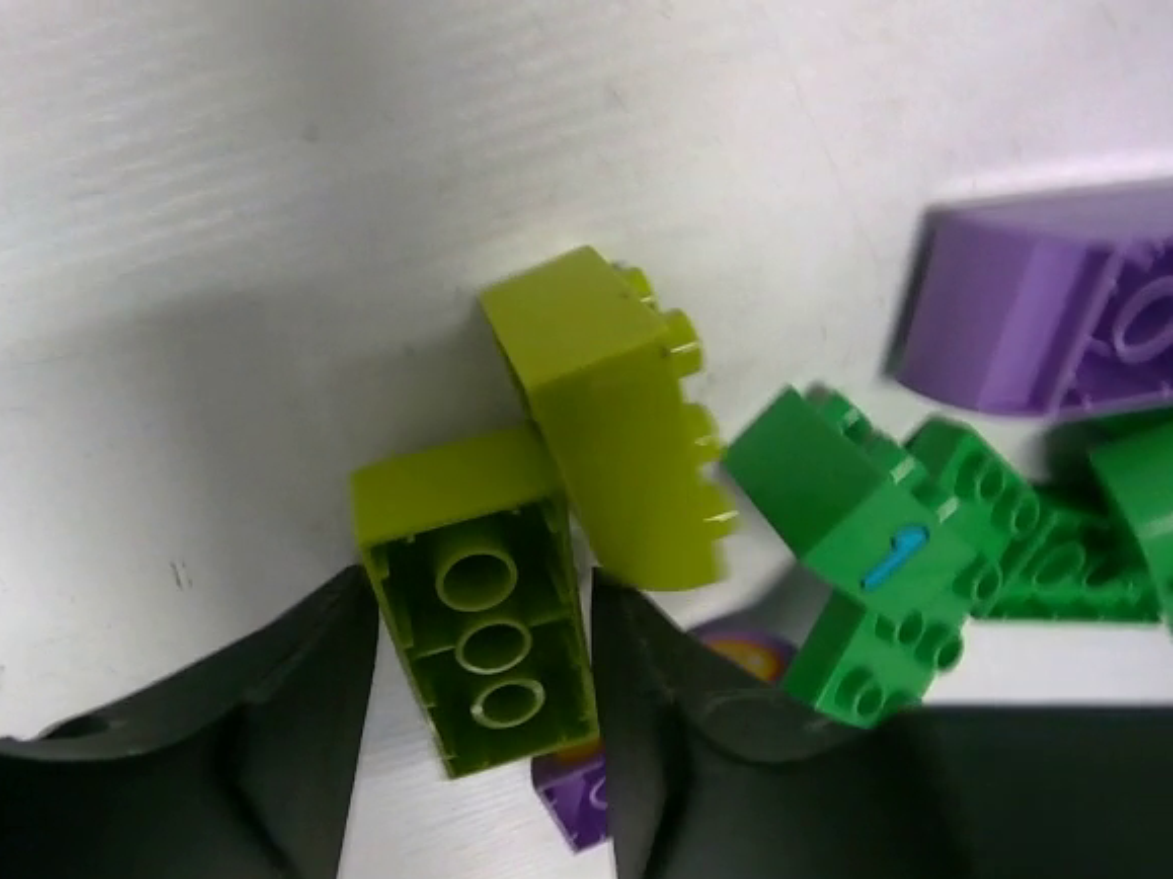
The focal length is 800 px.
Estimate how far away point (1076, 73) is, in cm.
12.3
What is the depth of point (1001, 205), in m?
0.130
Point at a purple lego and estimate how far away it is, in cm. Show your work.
Pixel: (1044, 302)
Endpoints: (1035, 197), (1035, 414)
Apparent size = 414 - 197 = 217 px
Actual size ~ 3.6 cm
Depth = focal length * actual size / apparent size = 800 * 3.6 / 217 = 13.3 cm
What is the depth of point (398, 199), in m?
0.111
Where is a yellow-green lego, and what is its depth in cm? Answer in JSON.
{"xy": [598, 359], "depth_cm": 9.9}
